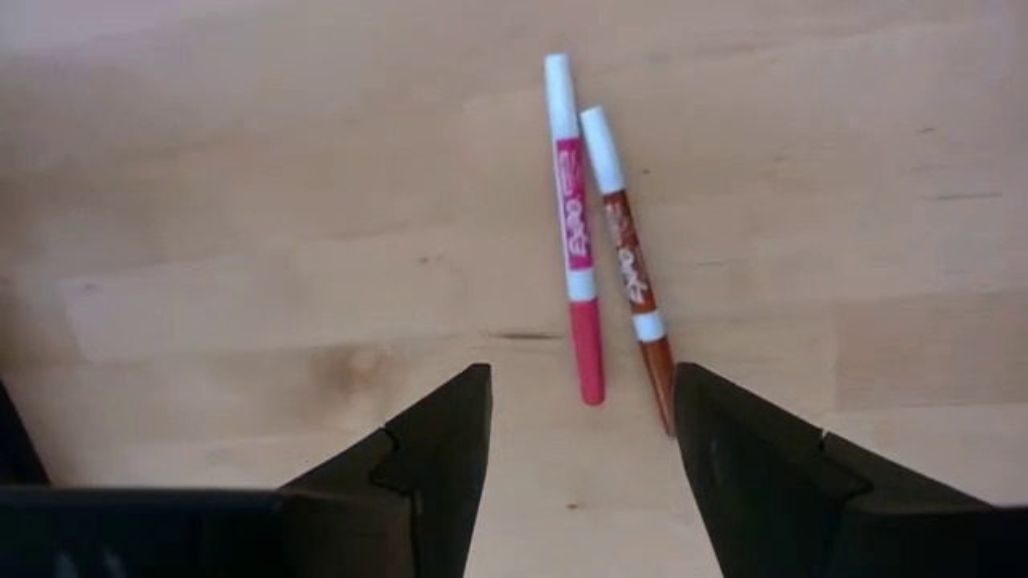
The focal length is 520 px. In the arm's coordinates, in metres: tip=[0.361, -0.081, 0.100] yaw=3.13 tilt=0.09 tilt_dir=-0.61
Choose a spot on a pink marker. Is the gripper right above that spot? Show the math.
Pink marker: pixel (566, 134)
Going straight down, the gripper lands at: (564, 273)
Offset right in the picture ≈ -0.001 m
Offset up in the picture ≈ 0.051 m
Picture right, in the arm's axes = (cos(yaw), sin(yaw)) = (cos(3.13), sin(3.13)) = (-1.000, 0.012)
Picture up, in the arm's axes = (-sin(yaw), cos(yaw)) = (-0.012, -1.000)
Move = offset right × picture right + offset up × picture up = -0.001 × (-1.000, 0.012) + 0.051 × (-0.012, -1.000) = (0.000, -0.051) m
New position = tip + move = (0.361, -0.081) + (0.000, -0.051) = (0.361, -0.132) m
Distance to move = √(0.000² + (-0.051)²) = 0.051 m
Lined up (within 0.02 m)? 0.051 ≥ 0.02, so no
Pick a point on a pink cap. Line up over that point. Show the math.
Pink cap: pixel (587, 339)
Going straight down, the gripper lands at: (564, 273)
Offset right in the picture ≈ 0.009 m
Offset up in the picture ≈ -0.027 m
Picture right, in the arm's axes = (cos(yaw), sin(yaw)) = (cos(3.13), sin(3.13)) = (-1.000, 0.012)
Picture up, in the arm's axes = (-sin(yaw), cos(yaw)) = (-0.012, -1.000)
Move = offset right × picture right + offset up × picture up = 0.009 × (-1.000, 0.012) + (-0.027) × (-0.012, -1.000) = (-0.009, 0.027) m
New position = tip + move = (0.361, -0.081) + (-0.009, 0.027) = (0.352, -0.054) m
Distance to move = √((-0.009)² + 0.027²) = 0.028 m
Lined up already (within 0.02 m)? 0.028 ≥ 0.02, so no
